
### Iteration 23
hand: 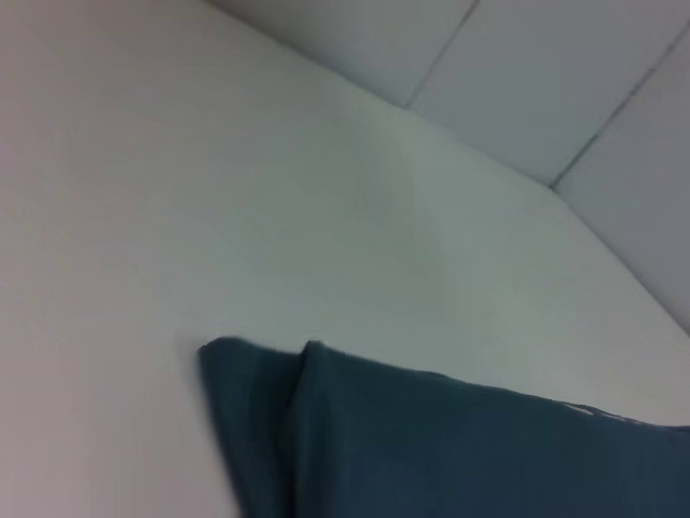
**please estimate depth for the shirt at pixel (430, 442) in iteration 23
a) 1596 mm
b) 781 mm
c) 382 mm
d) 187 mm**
c

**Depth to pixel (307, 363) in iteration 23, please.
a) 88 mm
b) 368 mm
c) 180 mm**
b


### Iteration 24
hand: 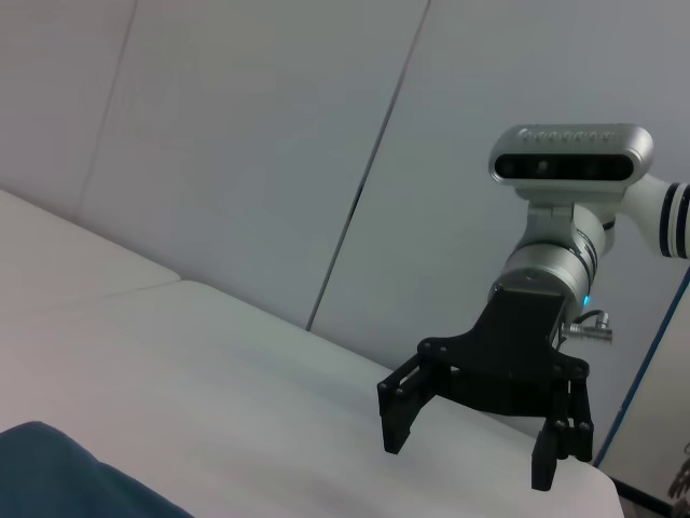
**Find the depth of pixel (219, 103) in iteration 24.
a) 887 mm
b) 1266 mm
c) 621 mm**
a

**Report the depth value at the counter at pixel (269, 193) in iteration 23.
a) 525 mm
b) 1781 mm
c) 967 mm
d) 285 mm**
a

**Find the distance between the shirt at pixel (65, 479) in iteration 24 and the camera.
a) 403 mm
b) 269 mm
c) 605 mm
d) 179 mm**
a

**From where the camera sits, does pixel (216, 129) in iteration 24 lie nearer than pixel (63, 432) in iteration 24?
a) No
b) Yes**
a

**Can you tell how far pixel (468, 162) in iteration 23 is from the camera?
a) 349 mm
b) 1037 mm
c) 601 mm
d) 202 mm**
b

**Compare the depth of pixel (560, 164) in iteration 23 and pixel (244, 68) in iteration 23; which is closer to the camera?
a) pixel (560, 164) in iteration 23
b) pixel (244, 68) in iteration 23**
b

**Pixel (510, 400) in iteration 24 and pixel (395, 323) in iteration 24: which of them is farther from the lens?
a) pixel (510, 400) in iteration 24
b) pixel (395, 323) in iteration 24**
b

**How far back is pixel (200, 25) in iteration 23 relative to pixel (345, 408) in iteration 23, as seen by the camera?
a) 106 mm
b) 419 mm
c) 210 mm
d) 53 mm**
b

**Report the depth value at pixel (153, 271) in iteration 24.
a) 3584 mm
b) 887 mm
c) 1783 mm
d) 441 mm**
b

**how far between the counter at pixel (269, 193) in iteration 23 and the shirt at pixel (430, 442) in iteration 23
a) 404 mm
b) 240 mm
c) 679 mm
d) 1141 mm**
b

